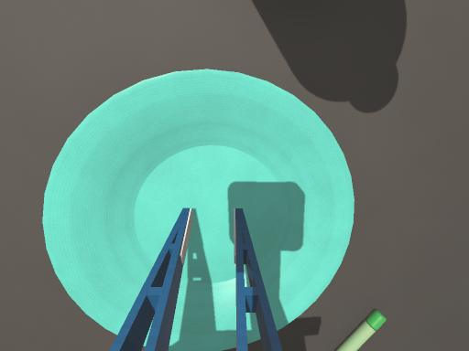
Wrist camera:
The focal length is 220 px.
Of the plate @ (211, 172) and point (438, 101), the fingertips are closer to the plate.
The sideways correction needed to align the end effector with point (396, 265) is 0.129 meters right.
Aligning the TCP with point (254, 157) requires a shift to the right.
The forward offset of point (396, 265) from the gripper's fingertips along the approach axis is 0.006 meters.
